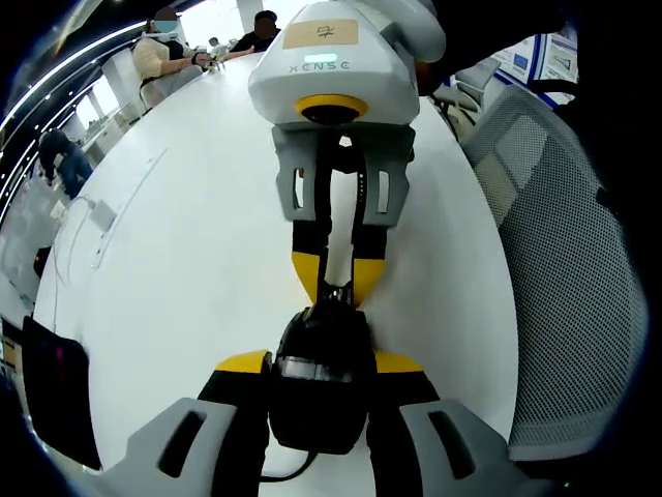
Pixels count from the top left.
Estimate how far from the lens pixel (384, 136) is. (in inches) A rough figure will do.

4 inches.

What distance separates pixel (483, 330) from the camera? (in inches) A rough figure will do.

6 inches.

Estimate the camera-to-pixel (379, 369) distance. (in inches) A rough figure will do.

3 inches.

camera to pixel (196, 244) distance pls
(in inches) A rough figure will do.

9 inches.

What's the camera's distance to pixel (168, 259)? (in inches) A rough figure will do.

8 inches.

